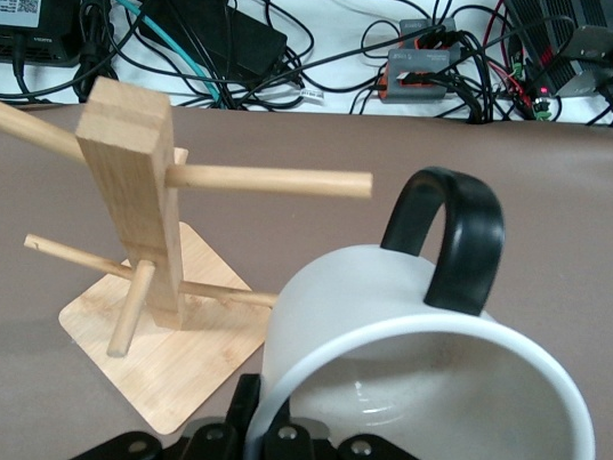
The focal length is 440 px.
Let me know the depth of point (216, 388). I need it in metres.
0.429
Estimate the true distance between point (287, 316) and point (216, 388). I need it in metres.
0.321
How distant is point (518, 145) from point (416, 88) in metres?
0.174
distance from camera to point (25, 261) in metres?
0.439
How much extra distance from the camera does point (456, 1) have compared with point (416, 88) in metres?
0.129
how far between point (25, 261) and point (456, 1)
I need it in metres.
0.751
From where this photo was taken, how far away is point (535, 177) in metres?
0.639
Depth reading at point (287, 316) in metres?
0.146
